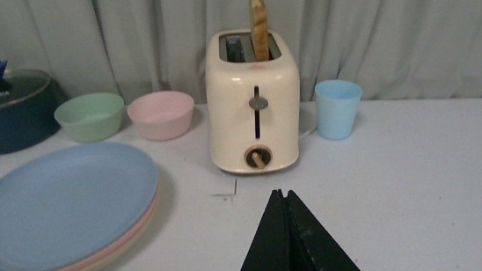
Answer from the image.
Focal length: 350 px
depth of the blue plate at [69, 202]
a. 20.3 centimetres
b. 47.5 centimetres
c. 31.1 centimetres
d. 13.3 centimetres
b
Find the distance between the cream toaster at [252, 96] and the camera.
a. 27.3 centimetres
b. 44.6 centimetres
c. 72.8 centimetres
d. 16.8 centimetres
b
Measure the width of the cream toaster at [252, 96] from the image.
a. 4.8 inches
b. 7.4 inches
a
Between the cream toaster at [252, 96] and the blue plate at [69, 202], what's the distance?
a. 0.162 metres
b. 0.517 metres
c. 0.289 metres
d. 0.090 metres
c
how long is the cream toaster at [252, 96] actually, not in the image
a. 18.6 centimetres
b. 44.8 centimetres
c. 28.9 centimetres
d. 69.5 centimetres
a
